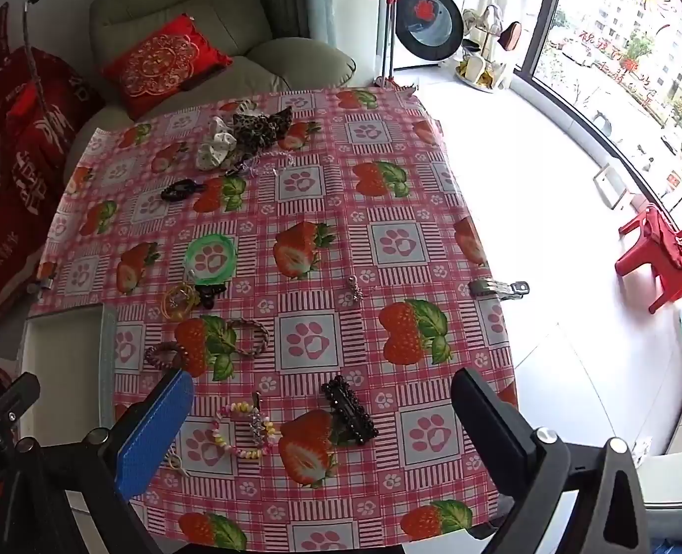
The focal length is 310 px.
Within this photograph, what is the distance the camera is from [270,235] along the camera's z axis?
0.409 m

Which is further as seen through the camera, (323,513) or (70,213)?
(70,213)

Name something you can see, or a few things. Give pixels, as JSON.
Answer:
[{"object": "washing machine", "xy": [428, 19]}, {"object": "red plastic chair", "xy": [661, 255]}, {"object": "pastel bead bracelet", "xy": [244, 429]}]

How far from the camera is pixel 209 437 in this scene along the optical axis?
287 mm

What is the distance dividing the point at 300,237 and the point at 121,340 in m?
0.291

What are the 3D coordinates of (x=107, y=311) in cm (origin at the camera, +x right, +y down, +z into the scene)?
(-31.1, 4.5, 31.9)

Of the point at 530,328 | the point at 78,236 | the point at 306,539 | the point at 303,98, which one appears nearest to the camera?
the point at 306,539

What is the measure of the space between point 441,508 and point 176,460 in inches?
12.20

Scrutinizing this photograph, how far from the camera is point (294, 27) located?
0.953m

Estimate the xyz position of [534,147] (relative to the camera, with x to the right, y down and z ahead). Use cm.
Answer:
(115.6, -76.8, 142.8)

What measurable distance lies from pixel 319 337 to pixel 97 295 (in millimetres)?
353

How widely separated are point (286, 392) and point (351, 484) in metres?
0.127

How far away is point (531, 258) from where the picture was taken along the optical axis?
1079 mm

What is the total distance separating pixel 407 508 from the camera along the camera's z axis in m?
0.258

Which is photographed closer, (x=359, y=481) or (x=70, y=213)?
(x=359, y=481)

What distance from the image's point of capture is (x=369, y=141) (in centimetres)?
50.2

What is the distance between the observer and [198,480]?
26.3 cm

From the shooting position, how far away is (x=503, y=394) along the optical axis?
31.6 centimetres
